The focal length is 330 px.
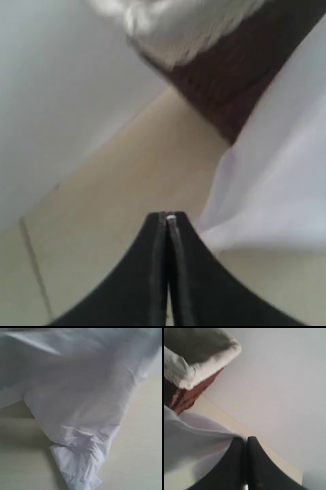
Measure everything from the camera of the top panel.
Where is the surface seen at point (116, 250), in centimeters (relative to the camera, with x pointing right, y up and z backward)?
(-8.7, -16.3, -63.4)

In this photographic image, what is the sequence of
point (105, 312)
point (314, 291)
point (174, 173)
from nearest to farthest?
point (105, 312)
point (314, 291)
point (174, 173)

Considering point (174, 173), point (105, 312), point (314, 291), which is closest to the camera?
point (105, 312)

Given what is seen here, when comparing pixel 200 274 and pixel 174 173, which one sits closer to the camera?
pixel 200 274

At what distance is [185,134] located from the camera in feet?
2.139

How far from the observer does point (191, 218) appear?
578 mm

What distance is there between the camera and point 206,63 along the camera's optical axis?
0.316 metres

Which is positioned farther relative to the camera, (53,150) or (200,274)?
(53,150)

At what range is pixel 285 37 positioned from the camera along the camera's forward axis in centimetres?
32.7

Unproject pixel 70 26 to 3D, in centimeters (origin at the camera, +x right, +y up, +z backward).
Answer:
(-14.9, 22.0, -53.1)

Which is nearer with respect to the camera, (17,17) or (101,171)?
(17,17)

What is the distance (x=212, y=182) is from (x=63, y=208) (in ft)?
1.157

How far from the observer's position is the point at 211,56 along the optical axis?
0.308m

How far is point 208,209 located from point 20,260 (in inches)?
17.86

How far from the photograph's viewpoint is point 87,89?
0.624 metres

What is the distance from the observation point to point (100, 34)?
22.13 inches

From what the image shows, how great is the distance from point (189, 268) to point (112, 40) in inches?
22.08

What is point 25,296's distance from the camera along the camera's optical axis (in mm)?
705

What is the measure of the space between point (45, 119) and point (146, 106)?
0.213 metres

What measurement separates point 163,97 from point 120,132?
12.3cm

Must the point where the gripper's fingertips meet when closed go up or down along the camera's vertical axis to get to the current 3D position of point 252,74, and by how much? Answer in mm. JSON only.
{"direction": "up", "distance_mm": 119}

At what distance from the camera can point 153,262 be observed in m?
0.084

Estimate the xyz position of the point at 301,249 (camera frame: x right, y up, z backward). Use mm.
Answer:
(192, -120, -475)

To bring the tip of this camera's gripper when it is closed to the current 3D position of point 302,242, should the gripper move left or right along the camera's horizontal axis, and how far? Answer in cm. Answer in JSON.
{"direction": "right", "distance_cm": 19.0}

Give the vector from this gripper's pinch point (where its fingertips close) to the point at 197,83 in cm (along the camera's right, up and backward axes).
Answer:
(3.4, 10.9, -22.1)

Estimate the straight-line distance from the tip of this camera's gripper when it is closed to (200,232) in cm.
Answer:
44.7

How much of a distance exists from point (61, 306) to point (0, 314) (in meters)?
0.169
